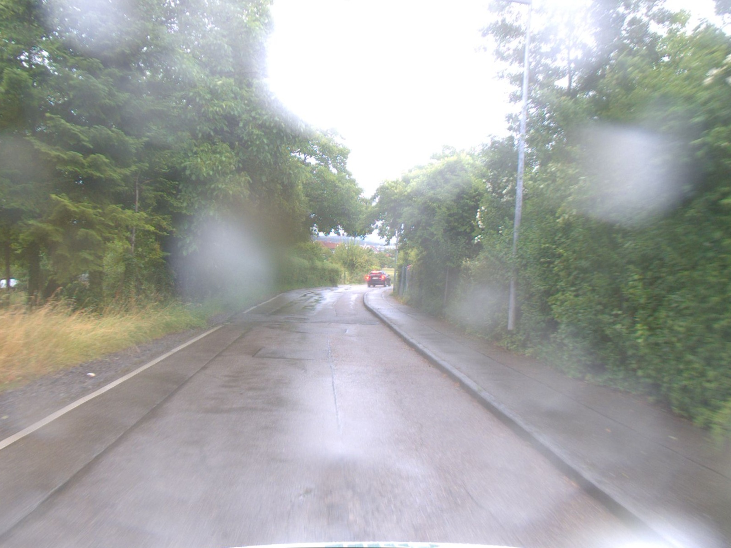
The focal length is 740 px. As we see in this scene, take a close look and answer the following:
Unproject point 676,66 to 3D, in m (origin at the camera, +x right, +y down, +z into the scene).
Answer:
(3.01, -1.91, 7.22)

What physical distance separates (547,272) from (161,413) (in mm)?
6882

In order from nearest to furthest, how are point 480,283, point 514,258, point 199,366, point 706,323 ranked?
point 706,323
point 199,366
point 514,258
point 480,283

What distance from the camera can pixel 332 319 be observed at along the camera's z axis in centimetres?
2413

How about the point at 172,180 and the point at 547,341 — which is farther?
the point at 172,180

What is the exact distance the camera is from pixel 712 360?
23.2 ft

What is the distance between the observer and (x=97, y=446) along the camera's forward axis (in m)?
6.20

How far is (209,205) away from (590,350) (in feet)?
37.5

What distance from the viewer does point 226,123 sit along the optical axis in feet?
69.7

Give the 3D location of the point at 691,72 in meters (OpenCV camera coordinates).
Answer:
(2.87, -1.69, 6.58)

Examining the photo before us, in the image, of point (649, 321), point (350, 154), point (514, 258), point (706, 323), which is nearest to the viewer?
point (706, 323)

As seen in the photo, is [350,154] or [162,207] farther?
[350,154]

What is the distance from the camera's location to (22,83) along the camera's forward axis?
15.2 metres

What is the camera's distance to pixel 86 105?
51.4 ft

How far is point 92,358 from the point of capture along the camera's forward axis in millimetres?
11659

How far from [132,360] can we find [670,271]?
840cm

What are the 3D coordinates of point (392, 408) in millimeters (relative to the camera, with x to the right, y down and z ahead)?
(310, 1475, 8469)

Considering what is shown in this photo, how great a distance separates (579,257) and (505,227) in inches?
152

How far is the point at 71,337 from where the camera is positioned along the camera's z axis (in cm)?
1018

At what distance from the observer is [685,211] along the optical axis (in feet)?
25.3

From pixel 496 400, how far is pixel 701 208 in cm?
296

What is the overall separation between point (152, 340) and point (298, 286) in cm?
3503

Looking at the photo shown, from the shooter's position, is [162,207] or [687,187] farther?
[162,207]
